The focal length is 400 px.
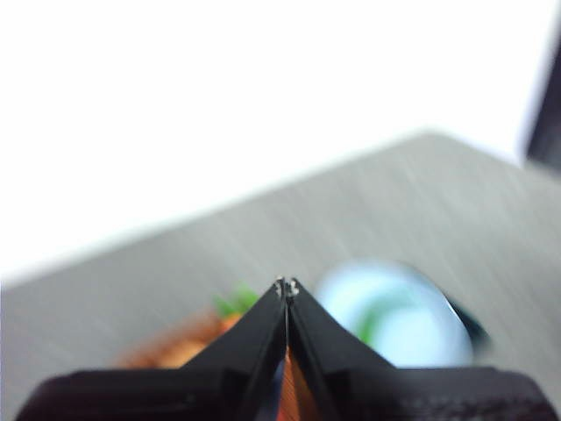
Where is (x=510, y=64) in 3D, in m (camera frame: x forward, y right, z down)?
(1.002, 0.559, -0.368)

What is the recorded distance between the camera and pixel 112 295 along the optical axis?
642mm

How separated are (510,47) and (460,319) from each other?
0.730 metres

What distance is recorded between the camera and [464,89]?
1011 mm

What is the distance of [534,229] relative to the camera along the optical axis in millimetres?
755

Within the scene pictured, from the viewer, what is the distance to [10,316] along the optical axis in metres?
0.610

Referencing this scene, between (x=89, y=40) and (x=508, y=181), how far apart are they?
33.36 inches

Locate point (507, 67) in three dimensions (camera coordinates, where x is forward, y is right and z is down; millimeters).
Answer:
(1006, 555, -361)

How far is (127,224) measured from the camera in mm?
752

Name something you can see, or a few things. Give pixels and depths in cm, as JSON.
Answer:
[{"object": "pepper", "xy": [366, 333], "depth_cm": 57.3}, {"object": "plate", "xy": [421, 337], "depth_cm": 56.6}]

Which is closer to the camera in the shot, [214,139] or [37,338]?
[37,338]

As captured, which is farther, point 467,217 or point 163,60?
point 467,217

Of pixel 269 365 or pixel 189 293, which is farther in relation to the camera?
pixel 189 293

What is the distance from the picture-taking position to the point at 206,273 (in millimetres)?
679

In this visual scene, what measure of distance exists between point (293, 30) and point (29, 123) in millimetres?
464

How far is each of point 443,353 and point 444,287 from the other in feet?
0.428

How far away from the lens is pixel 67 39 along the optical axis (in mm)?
553

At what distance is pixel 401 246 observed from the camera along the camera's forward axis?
2.372ft
